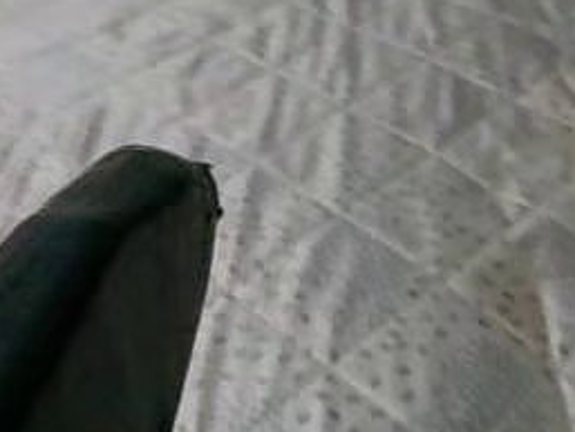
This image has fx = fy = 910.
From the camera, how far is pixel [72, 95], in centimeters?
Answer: 83.1 cm
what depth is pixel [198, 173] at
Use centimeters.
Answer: 9.6 cm
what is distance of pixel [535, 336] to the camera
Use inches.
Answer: 21.8 in
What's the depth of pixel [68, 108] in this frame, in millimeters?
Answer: 814 mm
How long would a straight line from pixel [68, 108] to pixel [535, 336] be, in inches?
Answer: 18.0 in
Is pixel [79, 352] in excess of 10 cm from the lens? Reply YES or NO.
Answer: NO
